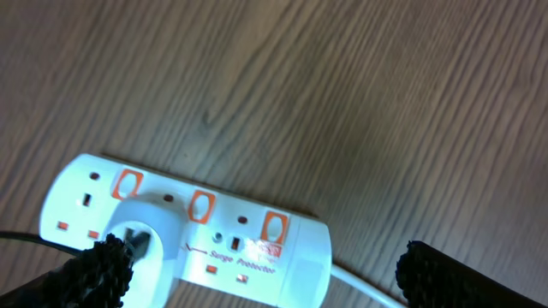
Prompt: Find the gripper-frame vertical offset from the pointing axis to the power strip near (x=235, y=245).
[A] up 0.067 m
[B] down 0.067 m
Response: B

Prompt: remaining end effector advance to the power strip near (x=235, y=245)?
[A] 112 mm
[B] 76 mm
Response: B

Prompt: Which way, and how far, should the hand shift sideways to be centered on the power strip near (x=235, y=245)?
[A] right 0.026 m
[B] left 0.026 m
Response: B

